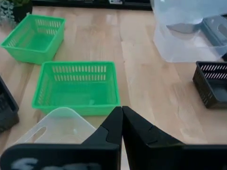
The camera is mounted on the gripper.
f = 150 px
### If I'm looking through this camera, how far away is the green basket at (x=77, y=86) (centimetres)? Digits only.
35.0

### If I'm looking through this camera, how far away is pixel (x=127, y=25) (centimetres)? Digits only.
53.9

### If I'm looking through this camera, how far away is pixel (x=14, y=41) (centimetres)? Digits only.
36.8

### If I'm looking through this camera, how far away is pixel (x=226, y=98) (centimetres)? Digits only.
36.7

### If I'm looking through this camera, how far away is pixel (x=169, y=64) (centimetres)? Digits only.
43.1

